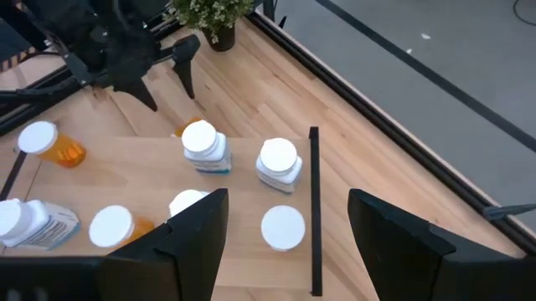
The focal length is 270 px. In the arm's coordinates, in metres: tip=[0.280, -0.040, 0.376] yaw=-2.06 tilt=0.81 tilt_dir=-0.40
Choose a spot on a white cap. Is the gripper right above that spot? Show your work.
White cap: at (283, 221)
Spot straight below the gripper: (294, 247)
Error right in the picture ≈ -0.010 m
Error up in the picture ≈ 0.025 m
Picture right, in the arm's axes = (cos(yaw), sin(yaw)) = (cos(-2.06), sin(-2.06)) = (-0.470, -0.883)
Picture up, in the arm's axes = (-sin(yaw), cos(yaw)) = (0.883, -0.470)
Move = error right × picture right + error up × picture up = -0.010 × (-0.470, -0.883) + 0.025 × (0.883, -0.470) = (0.027, -0.003) m
Target = tip + move = (0.280, -0.040) + (0.027, -0.003) = (0.307, -0.043) m
Length of the move = √(0.027² + (-0.003)²) = 0.027 m
Lined up (within 0.02 m)? 0.027 ≥ 0.02, so no
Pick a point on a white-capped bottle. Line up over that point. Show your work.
White-capped bottle: at (207, 150)
Spot straight below the gripper: (294, 247)
Error right in the picture ≈ -0.093 m
Error up in the picture ≈ 0.101 m
Picture right, in the arm's axes = (cos(yaw), sin(yaw)) = (cos(-2.06), sin(-2.06)) = (-0.470, -0.883)
Picture up, in the arm's axes = (-sin(yaw), cos(yaw)) = (0.883, -0.470)
Move = error right × picture right + error up × picture up = -0.093 × (-0.470, -0.883) + 0.101 × (0.883, -0.470) = (0.133, 0.035) m
Target = tip + move = (0.280, -0.040) + (0.133, 0.035) = (0.413, -0.005) m
Length of the move = √(0.133² + 0.035²) = 0.138 m
Already lined up (within 0.02 m)? 0.138 ≥ 0.02, so no
